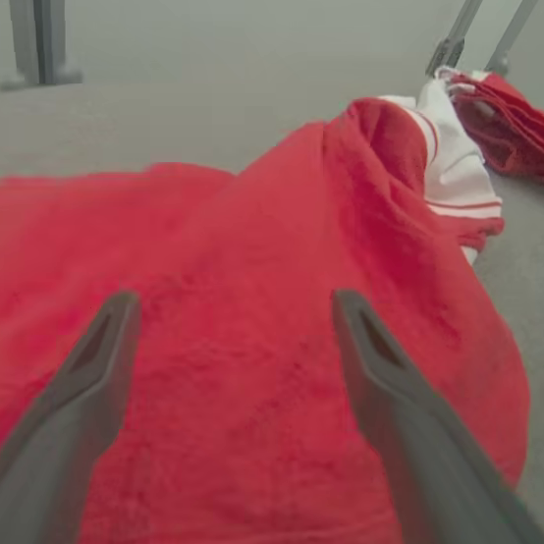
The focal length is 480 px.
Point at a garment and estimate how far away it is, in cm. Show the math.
Position in the image: (534, 148)
Edges: (505, 173), (539, 110)
Span in pixels = √((539 - 505)² + (173 - 110)²) = 72 px
Real span ≈ 5.5 cm
Distance = focal length · real span / span in pixels = 480 · 5.5 / 72 = 36.7 cm
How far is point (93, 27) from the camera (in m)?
0.662
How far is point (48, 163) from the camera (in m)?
0.297
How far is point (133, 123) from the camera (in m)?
0.353
